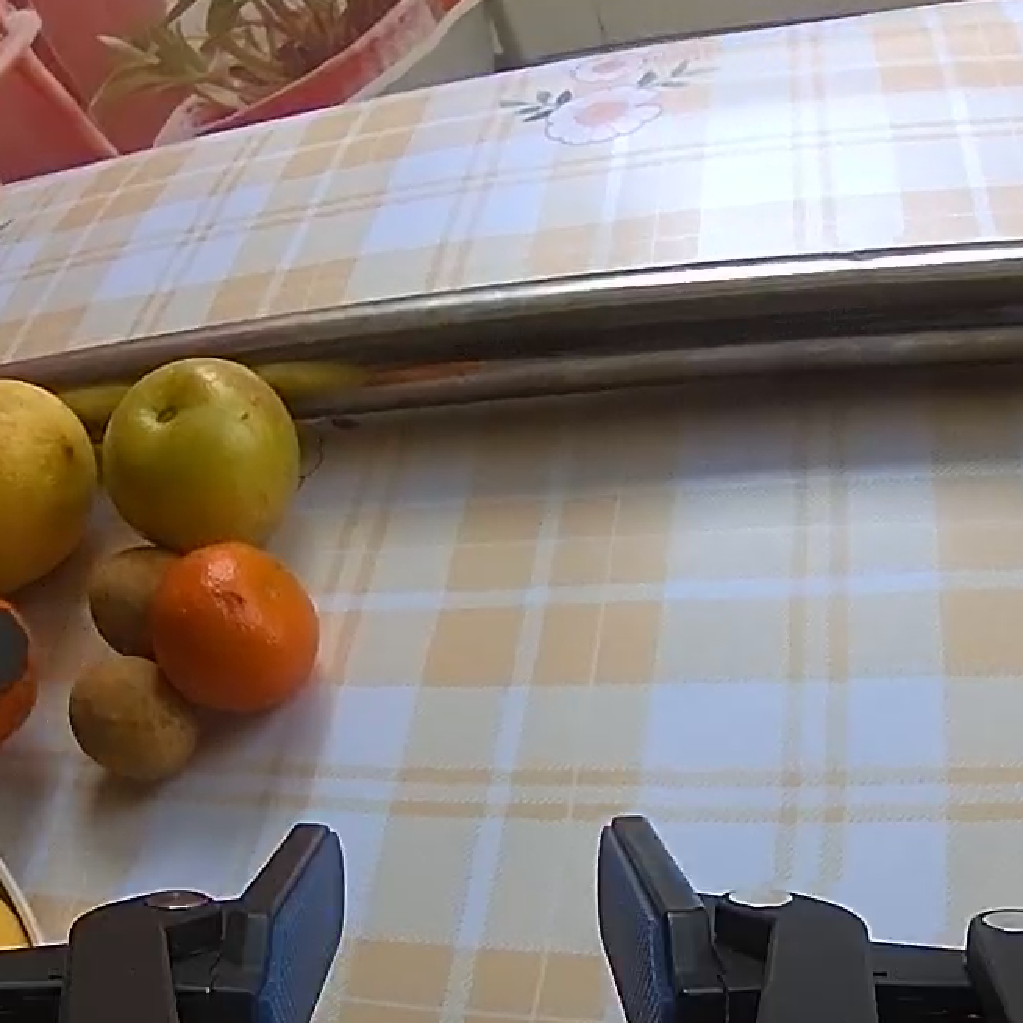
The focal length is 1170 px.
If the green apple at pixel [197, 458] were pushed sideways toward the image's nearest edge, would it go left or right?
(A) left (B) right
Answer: (A) left
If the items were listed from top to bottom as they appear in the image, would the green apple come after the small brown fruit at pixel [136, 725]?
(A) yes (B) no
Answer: (B) no
